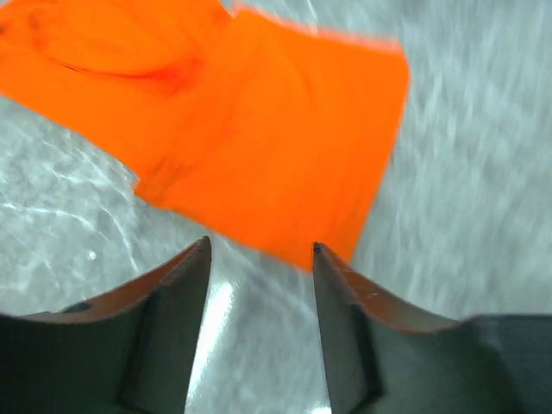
Estimate the camera's range to the orange t-shirt at (259, 147). Answer in cm. No need to be exact. Answer: approx. 31 centimeters
Need depth of the surface at (305, 380) from the camera. Answer in cm. No need to be exact. Answer: approx. 27 centimeters
which one closer to camera, the surface at (47, 131) or the surface at (538, 371)? Answer: the surface at (538, 371)
depth of the surface at (163, 212)
Answer in cm. No need to be exact. Answer: approx. 30 centimeters
depth from camera for the surface at (276, 323)
Answer in cm. No need to be exact. Answer: approx. 28 centimeters
How far is the orange t-shirt at (259, 147) located from the surface at (163, 212) in cm? No need to be exact. Answer: approx. 10 centimeters
